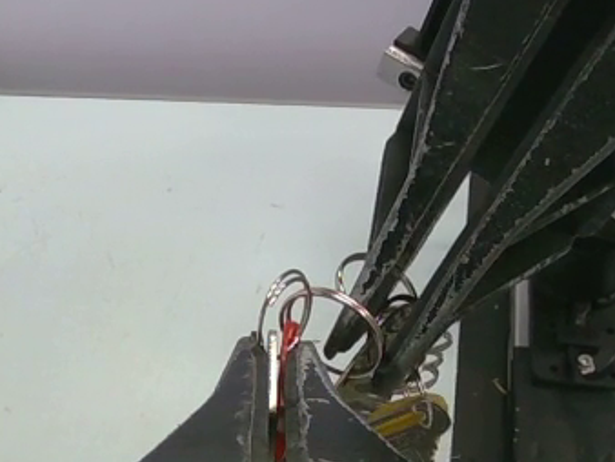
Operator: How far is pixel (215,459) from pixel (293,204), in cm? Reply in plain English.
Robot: A straight line from pixel (215,459) to pixel (293,204) would be 58.9cm long.
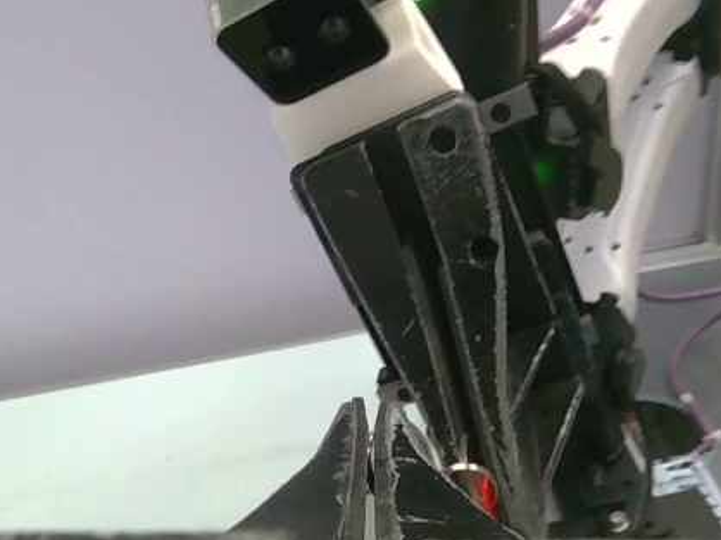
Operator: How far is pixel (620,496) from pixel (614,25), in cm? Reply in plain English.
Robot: A straight line from pixel (620,496) to pixel (614,25) would be 32.1cm long.
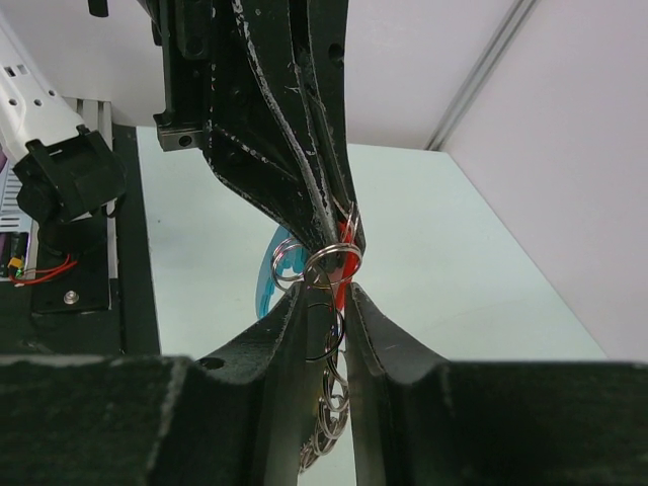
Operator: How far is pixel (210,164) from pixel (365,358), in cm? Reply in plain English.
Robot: A straight line from pixel (210,164) to pixel (365,358) would be 13.5cm long.
